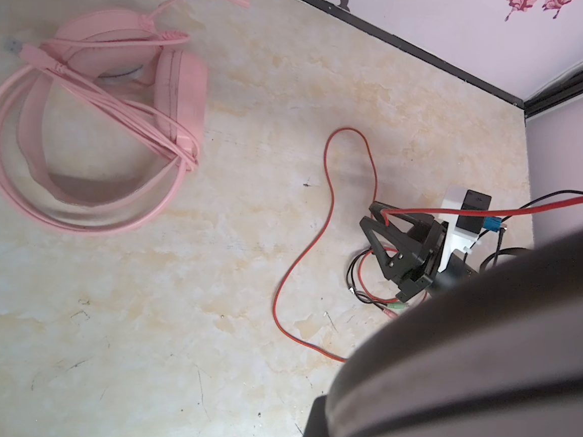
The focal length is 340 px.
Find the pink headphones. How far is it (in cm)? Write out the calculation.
Location: (108, 40)
Edge pixels: (61, 230), (131, 11)
Apparent size = √((131 − 61)² + (230 − 11)²) = 230 px
True size ≈ 22.0 cm
Distance = focal length × true size ÷ apparent size = 340 × 22.0 ÷ 230 = 32.5 cm
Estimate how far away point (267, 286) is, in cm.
45.5
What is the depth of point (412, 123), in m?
0.64
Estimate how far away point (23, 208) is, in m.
0.34
